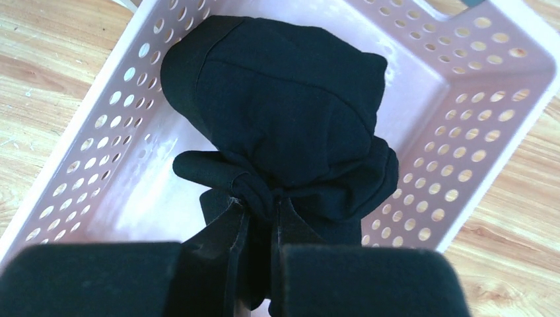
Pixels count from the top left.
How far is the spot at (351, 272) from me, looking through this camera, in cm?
3.2 centimetres
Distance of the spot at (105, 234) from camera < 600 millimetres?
Yes
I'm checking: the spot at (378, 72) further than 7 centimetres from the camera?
Yes
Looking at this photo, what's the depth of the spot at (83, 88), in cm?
21.3 centimetres
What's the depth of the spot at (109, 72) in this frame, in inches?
5.3 inches
